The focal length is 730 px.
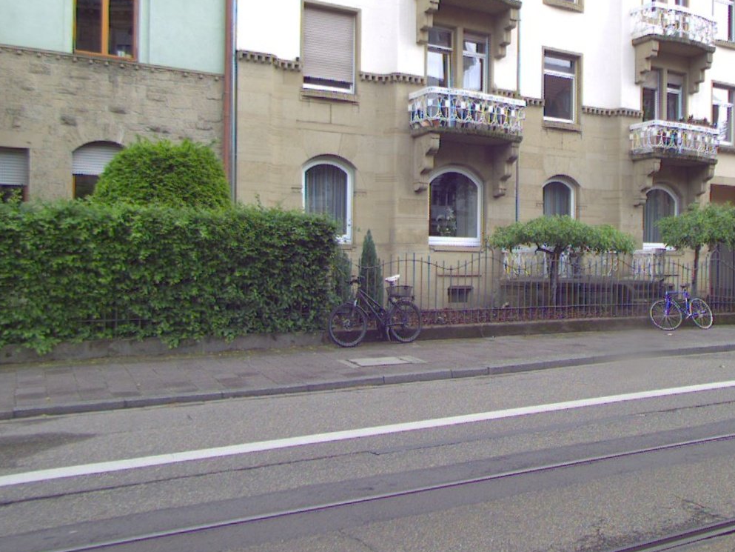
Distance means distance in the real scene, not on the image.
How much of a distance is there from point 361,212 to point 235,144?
3.59 m

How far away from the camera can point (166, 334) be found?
10618mm

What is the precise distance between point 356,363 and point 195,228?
308cm

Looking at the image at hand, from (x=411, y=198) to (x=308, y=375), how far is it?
34.3ft

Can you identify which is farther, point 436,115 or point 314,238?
point 436,115

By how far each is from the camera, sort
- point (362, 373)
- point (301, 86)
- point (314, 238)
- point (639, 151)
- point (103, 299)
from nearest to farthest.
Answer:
1. point (362, 373)
2. point (103, 299)
3. point (314, 238)
4. point (301, 86)
5. point (639, 151)

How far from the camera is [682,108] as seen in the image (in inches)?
905

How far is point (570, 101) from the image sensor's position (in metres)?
21.7

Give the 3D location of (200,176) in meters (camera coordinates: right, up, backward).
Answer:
(-2.63, 1.52, -11.88)

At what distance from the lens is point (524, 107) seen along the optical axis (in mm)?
20667

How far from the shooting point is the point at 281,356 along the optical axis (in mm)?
10128

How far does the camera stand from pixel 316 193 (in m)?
18.7

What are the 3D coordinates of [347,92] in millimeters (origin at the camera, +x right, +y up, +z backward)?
(-477, 4392, -18153)

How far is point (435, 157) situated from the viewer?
18.9m

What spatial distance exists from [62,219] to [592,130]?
54.1 feet

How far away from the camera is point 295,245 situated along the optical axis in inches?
447

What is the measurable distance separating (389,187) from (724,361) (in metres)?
10.1

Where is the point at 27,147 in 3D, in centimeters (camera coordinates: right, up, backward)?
(-677, 247, -1525)

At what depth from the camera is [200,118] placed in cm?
1664

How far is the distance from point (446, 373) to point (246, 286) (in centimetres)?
348

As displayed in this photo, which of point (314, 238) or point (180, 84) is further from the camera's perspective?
point (180, 84)

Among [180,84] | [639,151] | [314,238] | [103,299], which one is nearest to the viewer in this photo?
[103,299]

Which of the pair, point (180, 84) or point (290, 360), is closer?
point (290, 360)
